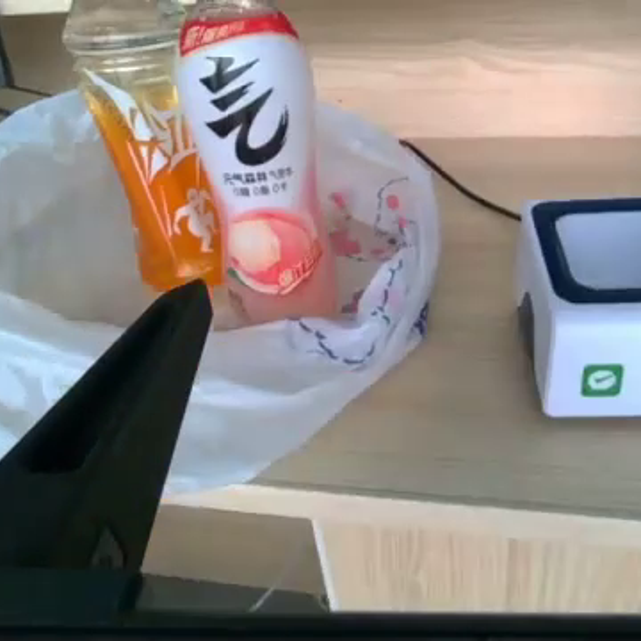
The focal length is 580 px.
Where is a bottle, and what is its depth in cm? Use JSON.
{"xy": [243, 77], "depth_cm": 25.8}
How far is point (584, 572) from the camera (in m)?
0.273
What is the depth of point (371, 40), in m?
0.603
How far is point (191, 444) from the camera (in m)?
0.250
